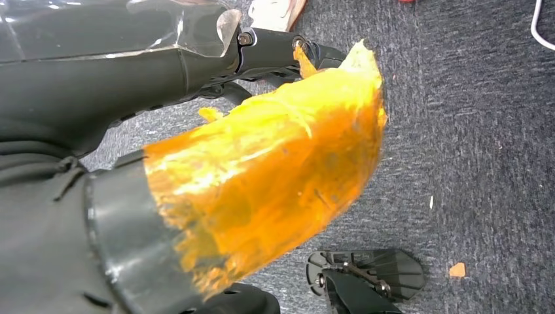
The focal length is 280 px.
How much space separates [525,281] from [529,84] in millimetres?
383

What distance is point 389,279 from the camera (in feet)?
2.006

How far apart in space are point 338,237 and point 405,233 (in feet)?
0.505

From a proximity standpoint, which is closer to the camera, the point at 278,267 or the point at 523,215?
the point at 523,215

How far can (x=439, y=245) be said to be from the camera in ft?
1.949

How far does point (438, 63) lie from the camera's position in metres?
0.646

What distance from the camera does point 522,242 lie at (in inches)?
20.98

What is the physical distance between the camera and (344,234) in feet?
2.267

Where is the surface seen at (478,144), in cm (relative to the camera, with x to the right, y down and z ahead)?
(42.0, -2.1, 58.7)

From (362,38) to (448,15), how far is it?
7.79 inches

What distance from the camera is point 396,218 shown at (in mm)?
641

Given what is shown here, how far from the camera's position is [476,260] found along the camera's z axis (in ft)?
1.839

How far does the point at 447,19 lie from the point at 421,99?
196 mm

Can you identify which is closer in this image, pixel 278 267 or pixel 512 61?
pixel 512 61

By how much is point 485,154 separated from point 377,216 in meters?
0.259

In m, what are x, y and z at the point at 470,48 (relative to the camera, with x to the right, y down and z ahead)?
(0.427, -0.237, 0.620)

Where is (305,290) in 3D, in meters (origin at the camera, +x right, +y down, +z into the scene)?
(0.070, 0.346, 0.719)

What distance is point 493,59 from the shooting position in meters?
0.595

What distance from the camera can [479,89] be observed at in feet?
1.969

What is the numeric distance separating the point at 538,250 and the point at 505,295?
10.4cm

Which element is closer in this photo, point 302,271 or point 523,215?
point 523,215
